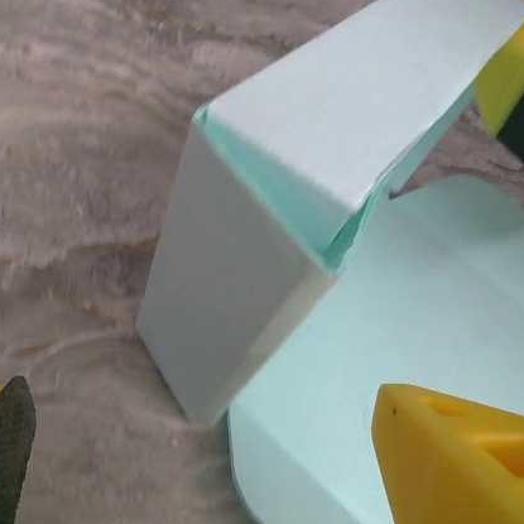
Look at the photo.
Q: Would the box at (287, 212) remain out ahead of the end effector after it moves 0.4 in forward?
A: yes
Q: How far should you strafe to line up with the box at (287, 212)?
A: I'd say 18 mm right.
